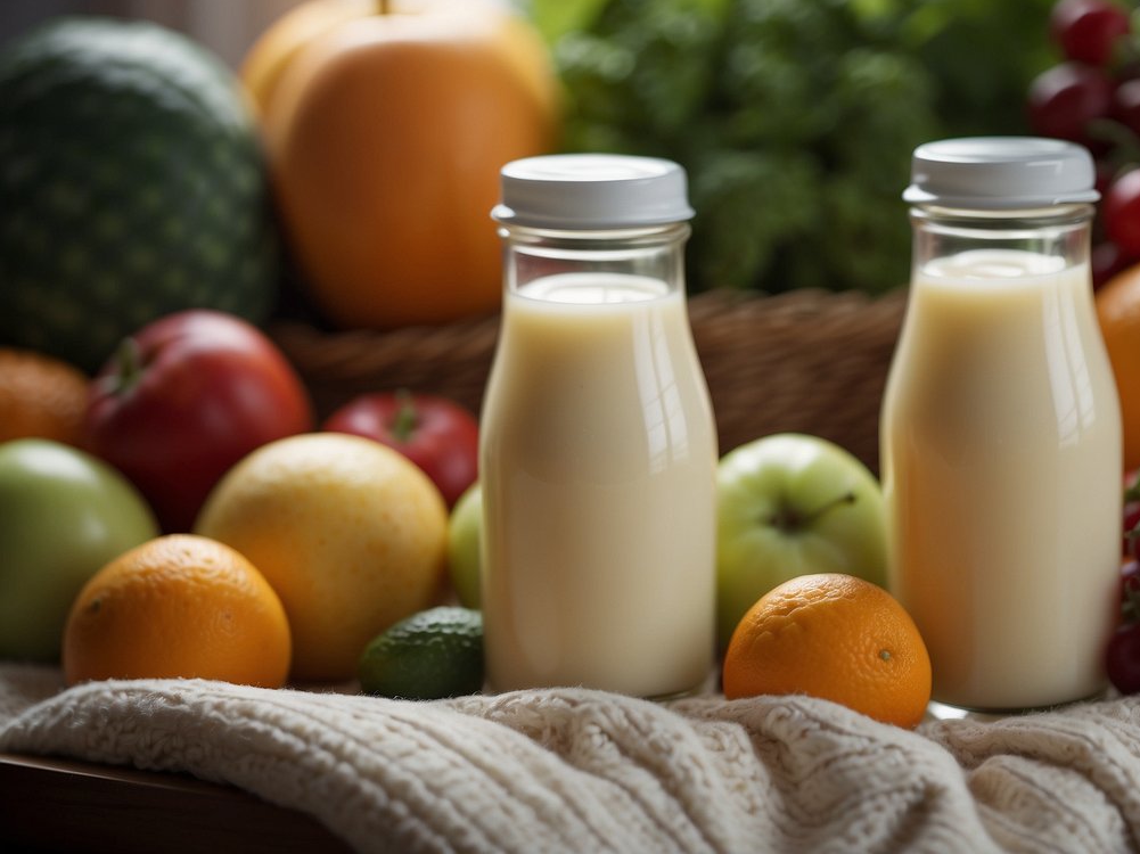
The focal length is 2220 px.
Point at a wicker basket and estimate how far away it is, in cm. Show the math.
Location: (733, 350)
Edge pixels: (275, 339), (888, 361)
Span in pixels = √((888 - 275)² + (361 - 339)²) = 613 px
Physical span ≈ 21.6 cm
Depth = focal length · physical span / span in pixels = 2220 · 21.6 / 613 = 78.2 cm
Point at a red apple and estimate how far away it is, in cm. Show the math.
Location: (191, 407)
Edge pixels: (105, 459), (279, 352)
Span in pixels = √((279 - 105)² + (459 - 352)²) = 204 px
Physical span ≈ 6.8 cm
Depth = focal length · physical span / span in pixels = 2220 · 6.8 / 204 = 74.0 cm
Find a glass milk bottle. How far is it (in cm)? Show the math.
Location: (1006, 427)
Edge pixels: (998, 138), (1010, 709)
Span in pixels = √((1010 - 998)² + (709 - 138)²) = 571 px
Physical span ≈ 15.9 cm
Depth = focal length · physical span / span in pixels = 2220 · 15.9 / 571 = 61.8 cm
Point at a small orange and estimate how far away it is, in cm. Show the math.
Location: (179, 618)
Edge pixels: (68, 618), (286, 618)
Span in pixels = 286 - 68 = 218 px
Physical span ≈ 6.2 cm
Depth = focal length · physical span / span in pixels = 2220 · 6.2 / 218 = 63.1 cm
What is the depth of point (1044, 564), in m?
0.62
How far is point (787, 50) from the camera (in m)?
0.82
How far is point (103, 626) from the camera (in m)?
0.63
